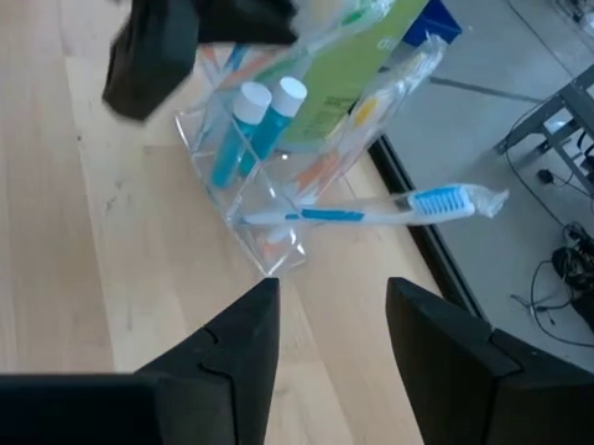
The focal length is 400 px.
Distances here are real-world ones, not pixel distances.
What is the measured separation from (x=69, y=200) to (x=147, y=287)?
83mm

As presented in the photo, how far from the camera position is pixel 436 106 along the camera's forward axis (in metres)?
2.464

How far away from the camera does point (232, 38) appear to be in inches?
8.94

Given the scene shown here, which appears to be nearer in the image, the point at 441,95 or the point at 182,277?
the point at 182,277

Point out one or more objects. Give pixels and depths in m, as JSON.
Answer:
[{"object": "blue-and-white toothbrush", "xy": [379, 210], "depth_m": 0.232}]

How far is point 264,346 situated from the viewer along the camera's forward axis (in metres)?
0.079

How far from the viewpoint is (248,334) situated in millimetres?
71

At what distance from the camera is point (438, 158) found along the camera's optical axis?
2.147m

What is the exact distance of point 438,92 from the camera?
258.6 cm

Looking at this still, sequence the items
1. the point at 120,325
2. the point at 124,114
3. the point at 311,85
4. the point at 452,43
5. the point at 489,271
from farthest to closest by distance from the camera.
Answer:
the point at 452,43 > the point at 489,271 > the point at 311,85 > the point at 120,325 > the point at 124,114

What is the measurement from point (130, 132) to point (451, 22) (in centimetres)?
318.6

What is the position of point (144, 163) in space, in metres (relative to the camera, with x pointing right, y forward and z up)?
(-0.123, 0.322, 0.047)

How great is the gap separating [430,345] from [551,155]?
332.3cm

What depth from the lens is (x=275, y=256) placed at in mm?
333

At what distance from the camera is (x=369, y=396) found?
304 mm

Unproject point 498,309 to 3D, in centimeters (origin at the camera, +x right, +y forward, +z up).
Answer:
(86.3, 171.7, -37.5)

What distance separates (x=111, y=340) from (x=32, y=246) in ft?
0.260

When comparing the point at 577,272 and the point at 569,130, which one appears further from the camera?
the point at 569,130
